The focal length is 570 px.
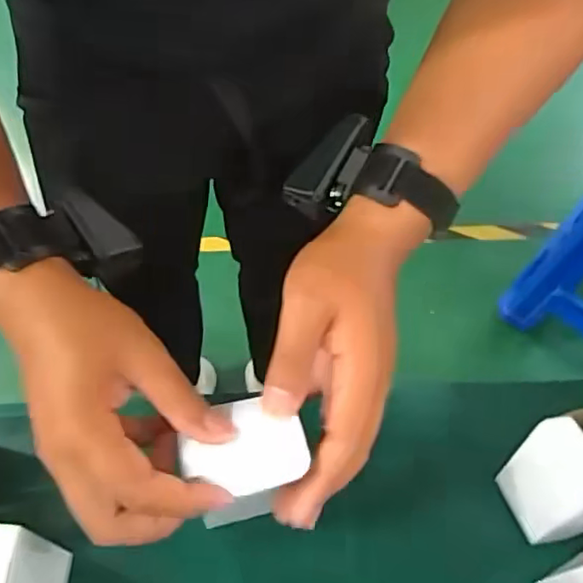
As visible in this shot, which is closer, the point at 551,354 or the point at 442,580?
the point at 442,580

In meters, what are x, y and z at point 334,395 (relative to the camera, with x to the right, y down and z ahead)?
(0.021, 0.053, 0.302)

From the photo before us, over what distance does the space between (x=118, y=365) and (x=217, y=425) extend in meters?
0.059

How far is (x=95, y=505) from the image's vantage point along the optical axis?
270 millimetres

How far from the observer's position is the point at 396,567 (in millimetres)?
371

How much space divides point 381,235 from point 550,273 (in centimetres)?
102.5

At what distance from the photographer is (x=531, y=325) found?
1.298m

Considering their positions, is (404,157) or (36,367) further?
(404,157)

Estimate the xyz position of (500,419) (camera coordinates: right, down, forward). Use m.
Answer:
(0.136, 0.084, 0.394)

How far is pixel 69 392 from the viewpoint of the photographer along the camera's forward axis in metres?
0.264

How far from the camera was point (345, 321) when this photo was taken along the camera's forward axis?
11.88 inches

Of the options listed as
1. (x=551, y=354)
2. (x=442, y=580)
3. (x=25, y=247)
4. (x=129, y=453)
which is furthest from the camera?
(x=551, y=354)

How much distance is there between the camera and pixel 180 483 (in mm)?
269

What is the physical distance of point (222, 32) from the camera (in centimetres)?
40.8

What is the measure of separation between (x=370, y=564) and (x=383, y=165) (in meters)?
0.247

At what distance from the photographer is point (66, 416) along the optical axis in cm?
25.7

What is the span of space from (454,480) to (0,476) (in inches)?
12.03

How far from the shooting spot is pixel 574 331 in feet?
4.028

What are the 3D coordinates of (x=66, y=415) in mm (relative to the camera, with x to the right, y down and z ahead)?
(-104, 57, 257)

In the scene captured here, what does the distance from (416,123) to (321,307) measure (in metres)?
0.129

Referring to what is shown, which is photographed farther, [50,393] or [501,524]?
[501,524]

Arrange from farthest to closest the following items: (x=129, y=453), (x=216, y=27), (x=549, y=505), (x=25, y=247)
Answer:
1. (x=216, y=27)
2. (x=549, y=505)
3. (x=25, y=247)
4. (x=129, y=453)
